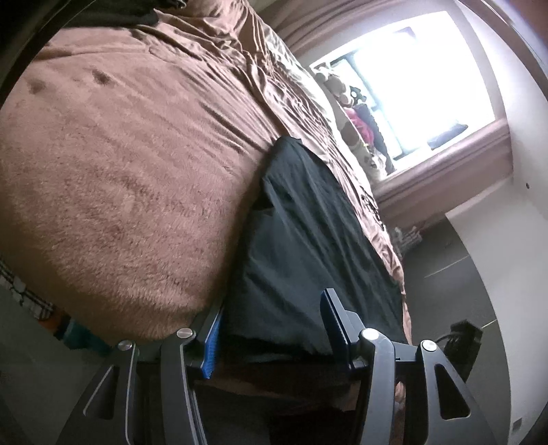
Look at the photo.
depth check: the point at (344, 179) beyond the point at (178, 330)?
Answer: yes
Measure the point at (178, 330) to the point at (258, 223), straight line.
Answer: about 8.8 cm
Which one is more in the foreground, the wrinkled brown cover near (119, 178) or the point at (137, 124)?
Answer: the wrinkled brown cover near (119, 178)
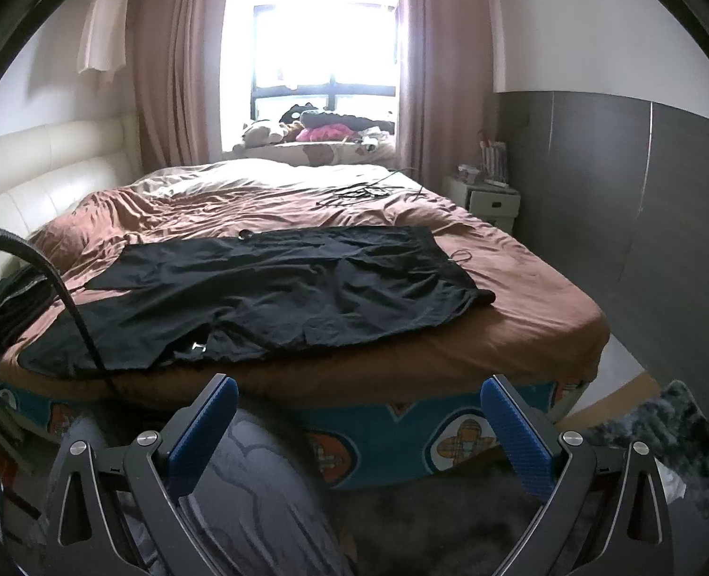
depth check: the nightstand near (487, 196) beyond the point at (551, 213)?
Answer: yes
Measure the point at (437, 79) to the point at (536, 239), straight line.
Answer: about 129.5 cm
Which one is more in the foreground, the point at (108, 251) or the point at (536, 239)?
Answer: the point at (108, 251)
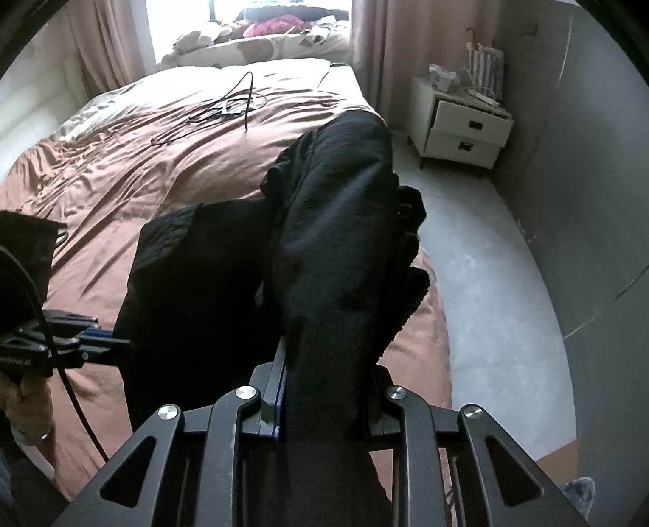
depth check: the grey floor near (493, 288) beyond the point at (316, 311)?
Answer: yes
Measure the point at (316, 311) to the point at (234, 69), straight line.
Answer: about 142.5 cm
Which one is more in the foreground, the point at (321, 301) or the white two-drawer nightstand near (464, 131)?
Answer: the point at (321, 301)
